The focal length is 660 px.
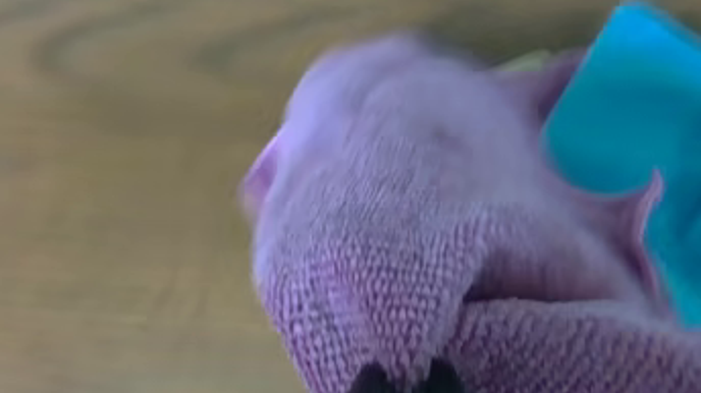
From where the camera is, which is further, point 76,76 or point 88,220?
point 76,76

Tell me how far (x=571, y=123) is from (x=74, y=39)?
317 millimetres

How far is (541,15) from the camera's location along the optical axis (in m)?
0.40

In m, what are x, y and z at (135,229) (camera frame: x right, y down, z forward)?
(-0.122, 0.018, 0.390)

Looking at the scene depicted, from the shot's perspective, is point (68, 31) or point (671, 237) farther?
point (68, 31)

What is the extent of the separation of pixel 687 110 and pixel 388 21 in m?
0.18

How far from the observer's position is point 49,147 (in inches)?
16.31

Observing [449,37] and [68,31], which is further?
[68,31]

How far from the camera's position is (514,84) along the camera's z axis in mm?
357

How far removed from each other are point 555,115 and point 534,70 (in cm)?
5.5

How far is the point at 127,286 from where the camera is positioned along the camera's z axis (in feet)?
1.25

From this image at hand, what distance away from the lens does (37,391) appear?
37.0 centimetres

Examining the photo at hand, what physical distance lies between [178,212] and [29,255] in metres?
0.09

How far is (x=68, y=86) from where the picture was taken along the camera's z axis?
0.43 meters

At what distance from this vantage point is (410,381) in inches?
3.46

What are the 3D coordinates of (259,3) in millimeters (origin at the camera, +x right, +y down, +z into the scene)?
(-57, -125, 427)

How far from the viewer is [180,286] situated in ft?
1.24

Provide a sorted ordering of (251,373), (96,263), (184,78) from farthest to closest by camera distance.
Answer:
(184,78) → (96,263) → (251,373)

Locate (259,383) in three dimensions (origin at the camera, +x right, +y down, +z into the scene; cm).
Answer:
(-4.7, 9.8, 35.5)

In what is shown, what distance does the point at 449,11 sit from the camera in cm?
40.8

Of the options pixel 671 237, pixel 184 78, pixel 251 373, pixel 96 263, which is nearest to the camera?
pixel 671 237

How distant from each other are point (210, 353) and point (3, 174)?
173mm

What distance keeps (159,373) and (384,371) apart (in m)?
0.30
